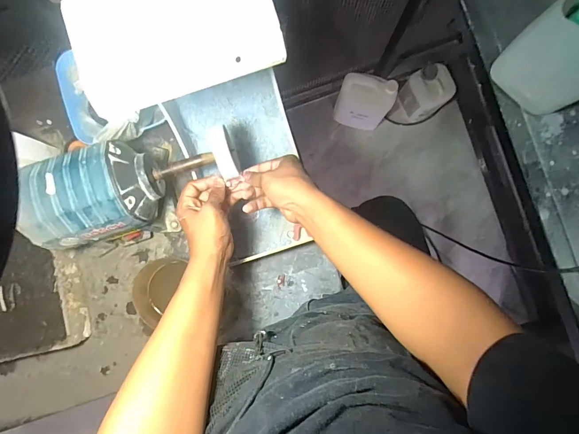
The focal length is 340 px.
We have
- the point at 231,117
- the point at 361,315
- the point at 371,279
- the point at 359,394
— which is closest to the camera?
the point at 359,394

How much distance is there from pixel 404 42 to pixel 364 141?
36.3 centimetres

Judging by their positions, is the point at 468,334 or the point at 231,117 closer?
the point at 468,334

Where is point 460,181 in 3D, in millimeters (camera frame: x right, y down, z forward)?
(666, -139, 1321)

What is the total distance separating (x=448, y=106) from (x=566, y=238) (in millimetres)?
794

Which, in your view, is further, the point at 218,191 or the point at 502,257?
the point at 502,257

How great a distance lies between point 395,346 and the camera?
388 mm

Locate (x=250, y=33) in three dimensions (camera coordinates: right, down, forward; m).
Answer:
(-0.037, -0.174, 0.322)

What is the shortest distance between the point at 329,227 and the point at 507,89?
1.554 ft

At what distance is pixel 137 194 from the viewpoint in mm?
484

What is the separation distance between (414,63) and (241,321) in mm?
1033

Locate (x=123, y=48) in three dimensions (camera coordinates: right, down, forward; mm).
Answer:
(-159, -162, 326)

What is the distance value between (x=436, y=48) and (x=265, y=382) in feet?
3.82

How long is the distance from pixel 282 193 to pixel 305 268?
225mm

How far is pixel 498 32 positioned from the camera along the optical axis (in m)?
0.63

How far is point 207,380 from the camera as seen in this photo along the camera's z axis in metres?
0.39

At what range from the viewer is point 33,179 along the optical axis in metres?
0.46

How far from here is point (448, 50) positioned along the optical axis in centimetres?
109.5

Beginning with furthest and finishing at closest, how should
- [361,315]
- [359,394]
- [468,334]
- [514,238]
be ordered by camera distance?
[514,238]
[361,315]
[468,334]
[359,394]

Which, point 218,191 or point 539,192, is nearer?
point 218,191

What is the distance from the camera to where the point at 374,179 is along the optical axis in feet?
4.44

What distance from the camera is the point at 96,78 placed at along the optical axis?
321 mm

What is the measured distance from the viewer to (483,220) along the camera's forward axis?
1.28 m
